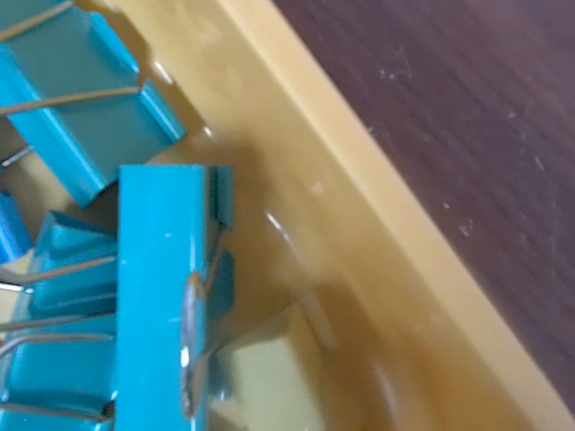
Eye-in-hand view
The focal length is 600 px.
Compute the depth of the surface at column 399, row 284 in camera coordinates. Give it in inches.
4.0 in

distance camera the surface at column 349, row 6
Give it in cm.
15.3 cm

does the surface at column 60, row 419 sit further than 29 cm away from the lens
no

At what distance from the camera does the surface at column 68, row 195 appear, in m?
0.139 m

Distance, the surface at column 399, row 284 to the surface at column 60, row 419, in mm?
77 mm

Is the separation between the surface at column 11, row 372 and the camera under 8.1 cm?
no

